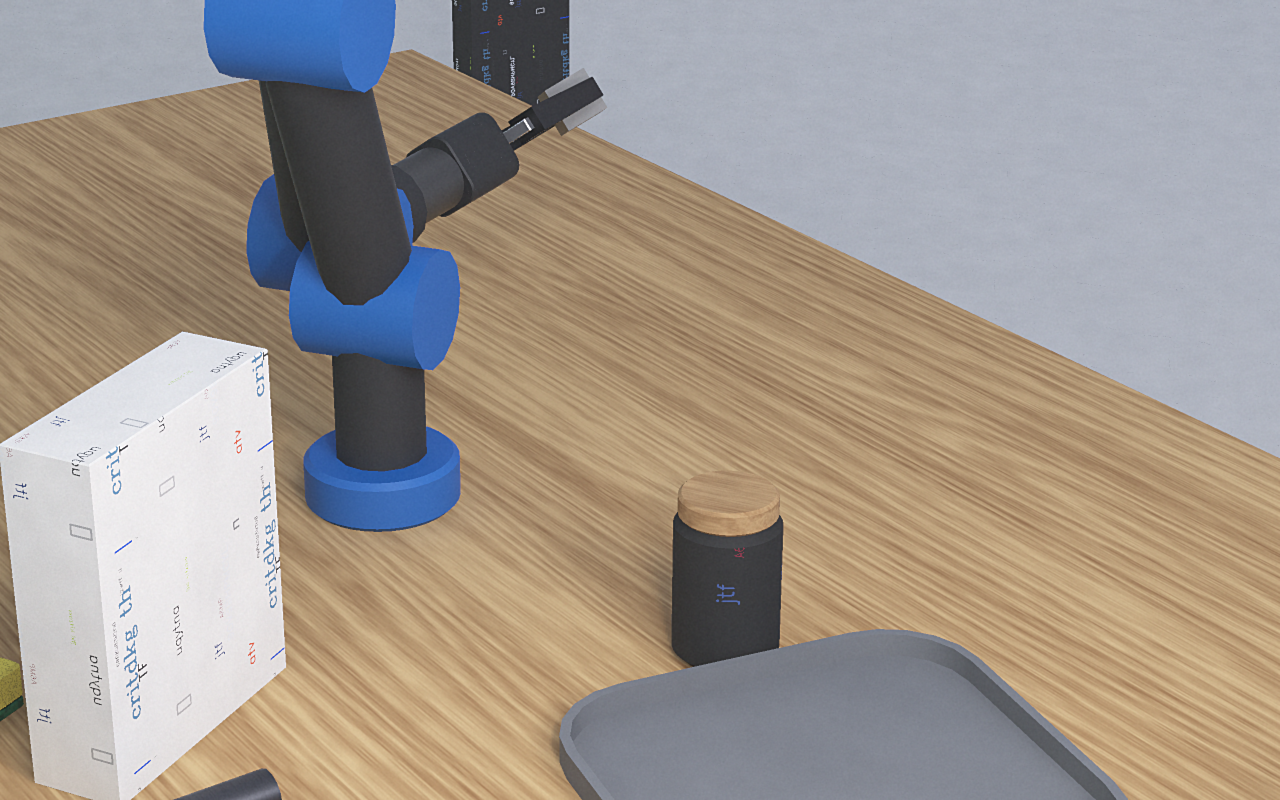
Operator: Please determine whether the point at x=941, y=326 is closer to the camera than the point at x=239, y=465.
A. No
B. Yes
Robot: A. No
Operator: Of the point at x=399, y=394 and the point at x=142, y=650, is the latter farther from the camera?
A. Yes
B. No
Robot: B. No
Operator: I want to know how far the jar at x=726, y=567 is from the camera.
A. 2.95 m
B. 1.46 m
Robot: B. 1.46 m
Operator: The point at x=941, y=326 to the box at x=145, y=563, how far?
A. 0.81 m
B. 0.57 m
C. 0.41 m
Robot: A. 0.81 m
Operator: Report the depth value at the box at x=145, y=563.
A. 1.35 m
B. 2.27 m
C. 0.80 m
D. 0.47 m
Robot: A. 1.35 m
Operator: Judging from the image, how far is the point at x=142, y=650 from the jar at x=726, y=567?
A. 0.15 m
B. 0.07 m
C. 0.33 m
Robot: C. 0.33 m
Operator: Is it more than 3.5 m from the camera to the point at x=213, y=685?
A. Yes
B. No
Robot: B. No
